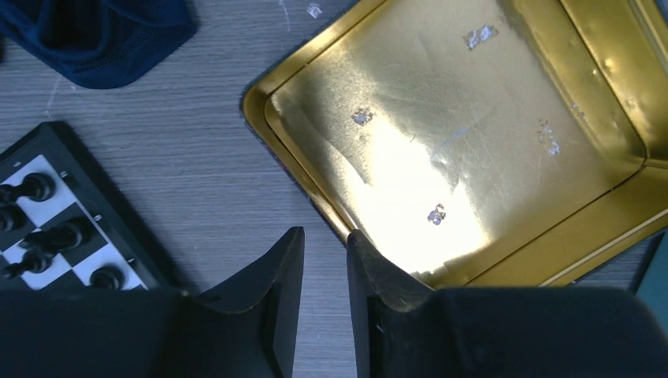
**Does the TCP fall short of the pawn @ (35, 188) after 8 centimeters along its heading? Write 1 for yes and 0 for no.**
0

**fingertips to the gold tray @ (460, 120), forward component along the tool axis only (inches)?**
About 3.1 inches.

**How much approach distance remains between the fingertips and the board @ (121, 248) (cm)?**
About 2.6 centimeters.

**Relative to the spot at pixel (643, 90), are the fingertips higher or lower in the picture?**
Lower.

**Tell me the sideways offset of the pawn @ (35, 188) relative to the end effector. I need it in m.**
0.166 meters to the left.

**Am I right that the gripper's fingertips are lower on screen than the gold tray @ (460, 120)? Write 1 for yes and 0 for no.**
1.

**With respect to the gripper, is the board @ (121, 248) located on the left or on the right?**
Left.

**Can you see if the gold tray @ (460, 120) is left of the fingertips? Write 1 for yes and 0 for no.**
0

